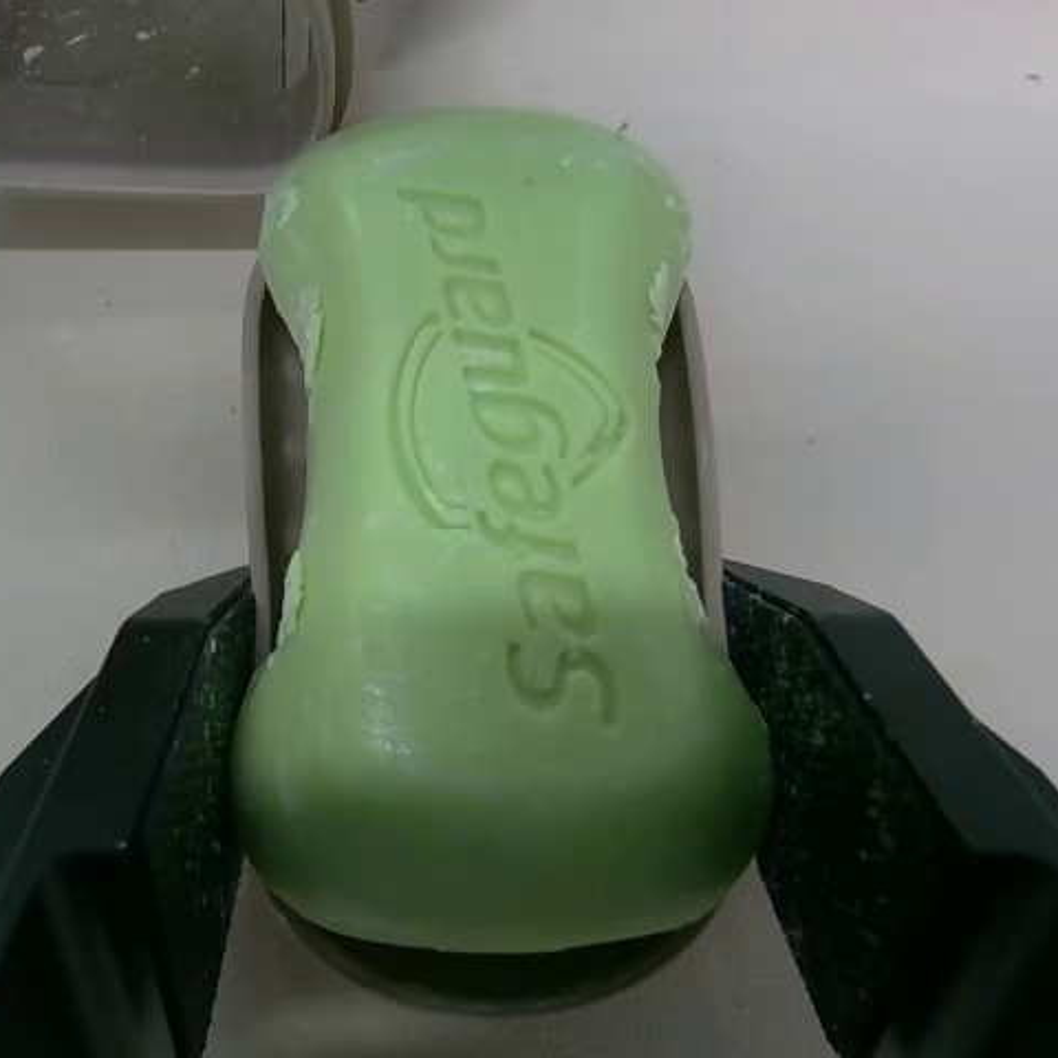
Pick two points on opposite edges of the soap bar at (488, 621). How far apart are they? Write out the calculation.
Physical size ≈ 8.6 cm
Edge pixels: (442, 111), (518, 954)
Size in the image = √((518 − 442)² + (954 − 111)²) = 846 px
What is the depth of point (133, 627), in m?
0.078
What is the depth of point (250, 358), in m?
0.104
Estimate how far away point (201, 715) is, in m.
0.072
